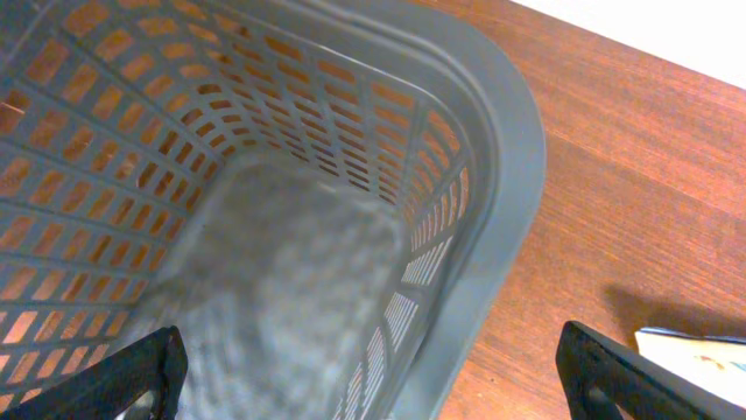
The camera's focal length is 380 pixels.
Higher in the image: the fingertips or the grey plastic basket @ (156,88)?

The grey plastic basket @ (156,88) is higher in the image.

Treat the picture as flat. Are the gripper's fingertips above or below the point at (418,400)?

In the picture, the gripper's fingertips are above the point at (418,400).

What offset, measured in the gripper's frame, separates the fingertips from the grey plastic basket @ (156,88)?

Head 17.3 cm to the left, 2.8 cm up and 24.1 cm forward.

